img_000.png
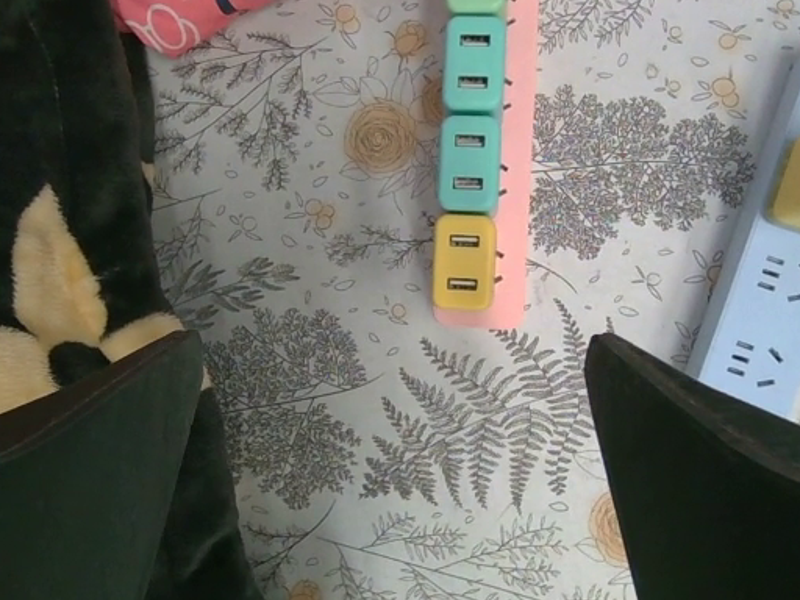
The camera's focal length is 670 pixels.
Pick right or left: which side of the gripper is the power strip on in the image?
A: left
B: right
B
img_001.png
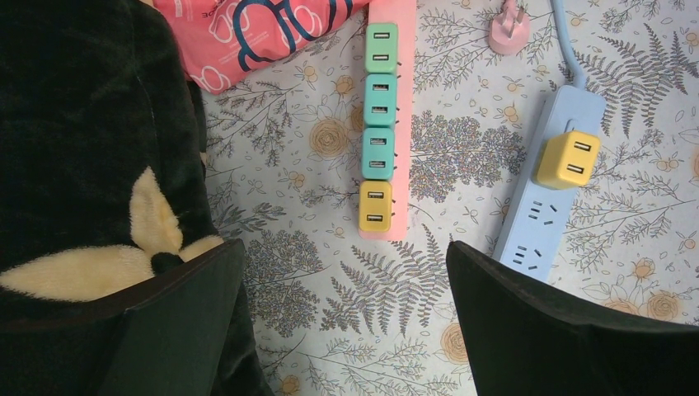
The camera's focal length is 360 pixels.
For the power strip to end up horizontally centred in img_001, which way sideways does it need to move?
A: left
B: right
A
